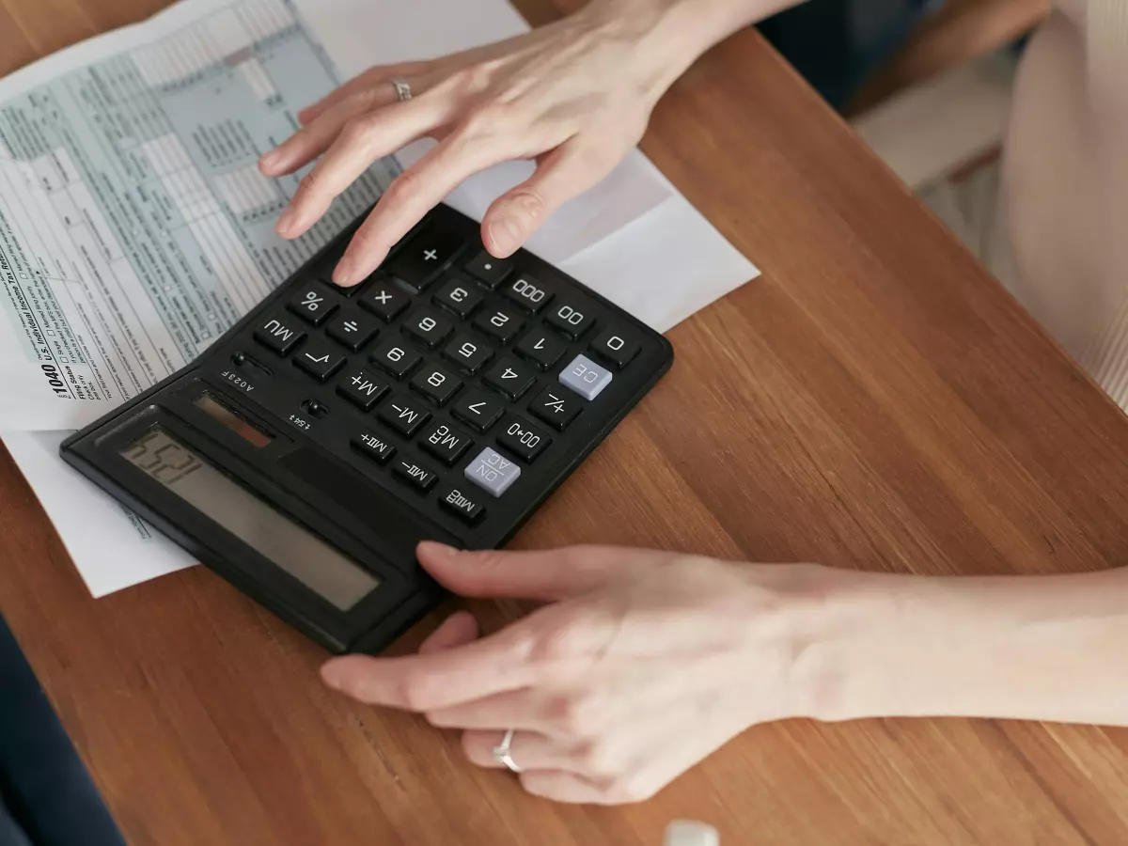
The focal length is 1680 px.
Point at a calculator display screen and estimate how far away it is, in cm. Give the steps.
Position in the image: (250, 519)
Edge pixels: (133, 442), (366, 596)
Apparent size = √((366 − 133)² + (596 − 442)²) = 279 px
Real size ≈ 11.4 cm
Distance = focal length × real size ÷ apparent size = 1680 × 11.4 ÷ 279 = 68.6 cm
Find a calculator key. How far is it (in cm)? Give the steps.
Position in the image: (425, 256)
Edge pixels: (395, 276), (457, 233)
Apparent size = √((457 − 395)² + (276 − 233)²) = 75 px
Real size ≈ 3.5 cm
Distance = focal length × real size ÷ apparent size = 1680 × 3.5 ÷ 75 = 78.4 cm
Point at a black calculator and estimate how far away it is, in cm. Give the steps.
Position in the image: (377, 427)
Edge pixels: (147, 517), (638, 322)
Apparent size = √((638 − 147)² + (517 − 322)²) = 528 px
Real size ≈ 22.6 cm
Distance = focal length × real size ÷ apparent size = 1680 × 22.6 ÷ 528 = 71.9 cm
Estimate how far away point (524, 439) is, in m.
0.713
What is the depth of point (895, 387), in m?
0.760
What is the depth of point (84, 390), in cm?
73.6
